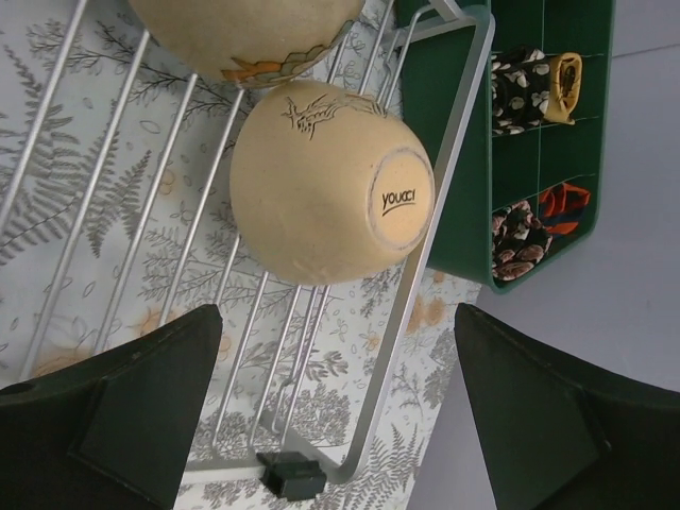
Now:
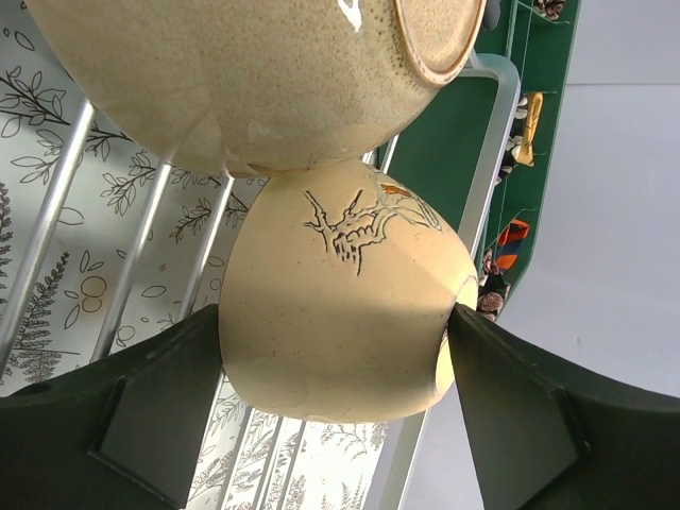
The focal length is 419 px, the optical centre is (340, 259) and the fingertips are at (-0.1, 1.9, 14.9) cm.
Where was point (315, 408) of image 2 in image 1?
[292, 247]
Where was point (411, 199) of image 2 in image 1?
[366, 101]
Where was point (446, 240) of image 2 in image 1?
[387, 123]
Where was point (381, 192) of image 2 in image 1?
[342, 96]
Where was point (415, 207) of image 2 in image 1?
[367, 104]
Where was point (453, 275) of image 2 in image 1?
[386, 143]
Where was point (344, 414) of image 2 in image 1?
[313, 251]
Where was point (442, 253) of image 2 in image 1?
[379, 128]
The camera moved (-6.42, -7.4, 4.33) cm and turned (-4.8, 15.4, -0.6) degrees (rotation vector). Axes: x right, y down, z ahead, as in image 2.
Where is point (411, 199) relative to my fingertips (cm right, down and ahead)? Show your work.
Match in image 1: (366, 101)
Lens distortion: small
With the camera's turn undone = (366, 101) rotated by (4.8, -15.4, 0.6) degrees = (253, 55)
Parallax in x = 253 − 411 = -158 px
Pixels from centre = 253 − 340 = -87 px
Depth = (focal length × move right − pixels from centre × move ahead) / parallax = (419 × (-6.42) − (-87) × 4.33) / (-158) = (-2689.98 − (-376.71)) / (-158) = -2313.27 / (-158) = 14.6 cm
Right of the camera = (x − centre x) × depth / focal length = (411 − 340) × 14.6 / 419 = 2.5 cm
Down from the camera = (y − centre y) × depth / focal length = (199 − 259) × 14.6 / 419 = -2.1 cm
From the fingertips = (right, down, depth) − fingertips = (2.5, -2.1, 14.6) − (-0.1, 1.9, 14.9) = (2.6, -4.0, -0.3) cm
If I closed now, would that point be between the fingertips? no
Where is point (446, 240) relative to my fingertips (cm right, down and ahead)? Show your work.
Match in image 1: (387, 123)
Lens distortion: small
With the camera's turn undone = (387, 123) rotated by (4.8, -15.4, 0.6) degrees = (275, 82)
Parallax in x = 275 − 446 = -171 px
Pixels from centre = 275 − 340 = -65 px
Depth = (focal length × move right − pixels from centre × move ahead) / parallax = (419 × (-6.42) − (-65) × 4.33) / (-171) = (-2689.98 − (-281.45)) / (-171) = -2408.53 / (-171) = 14.1 cm
Right of the camera = (x − centre x) × depth / focal length = (446 − 340) × 14.1 / 419 = 3.6 cm
Down from the camera = (y − centre y) × depth / focal length = (240 − 259) × 14.1 / 419 = -0.6 cm
From the fingertips = (right, down, depth) − fingertips = (3.6, -0.6, 14.1) − (-0.1, 1.9, 14.9) = (3.7, -2.5, -0.8) cm
If I closed now, would that point be between the fingertips? no
